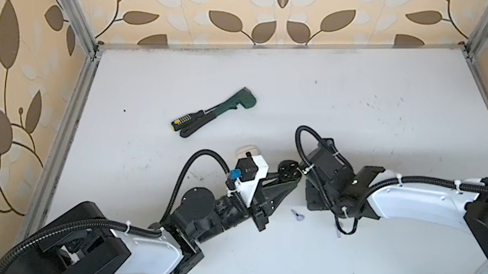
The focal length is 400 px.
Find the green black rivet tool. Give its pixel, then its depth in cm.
(244, 98), 108.7 cm
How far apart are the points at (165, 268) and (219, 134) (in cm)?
44.2
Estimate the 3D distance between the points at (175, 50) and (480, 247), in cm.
95.3
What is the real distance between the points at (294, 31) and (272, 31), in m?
0.066
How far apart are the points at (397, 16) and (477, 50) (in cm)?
28.7
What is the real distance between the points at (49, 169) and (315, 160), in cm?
71.0
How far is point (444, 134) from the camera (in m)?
1.031
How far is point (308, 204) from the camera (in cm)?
82.0
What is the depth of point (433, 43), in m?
1.255
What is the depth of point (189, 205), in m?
0.639
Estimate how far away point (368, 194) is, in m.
0.618
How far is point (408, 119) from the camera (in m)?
1.058
